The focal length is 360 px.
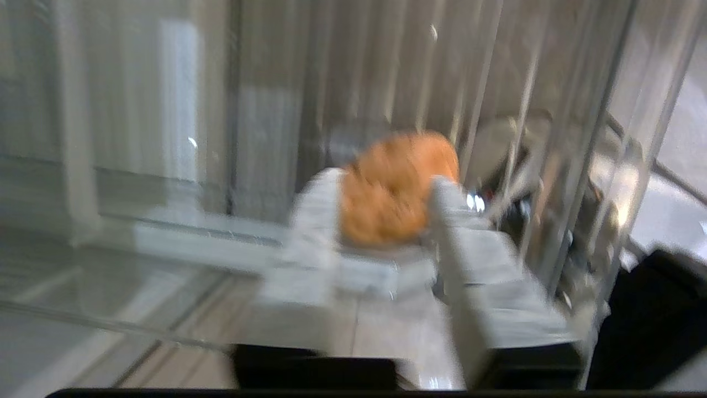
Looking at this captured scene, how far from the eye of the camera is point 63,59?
262 mm

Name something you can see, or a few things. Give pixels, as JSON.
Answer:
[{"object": "bread", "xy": [395, 187]}]

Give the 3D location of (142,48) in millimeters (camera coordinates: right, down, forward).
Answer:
(-163, -120, 274)

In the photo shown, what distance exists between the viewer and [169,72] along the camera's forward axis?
281 millimetres

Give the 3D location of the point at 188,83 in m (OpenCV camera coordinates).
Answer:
(-0.132, -0.096, 0.284)

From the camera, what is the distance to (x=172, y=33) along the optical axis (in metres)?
0.274

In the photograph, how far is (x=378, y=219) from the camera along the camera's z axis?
212 mm

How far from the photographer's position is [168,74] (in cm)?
28.1

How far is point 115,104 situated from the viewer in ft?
0.917

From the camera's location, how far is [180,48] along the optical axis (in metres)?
0.277

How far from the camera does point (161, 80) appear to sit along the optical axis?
0.923ft
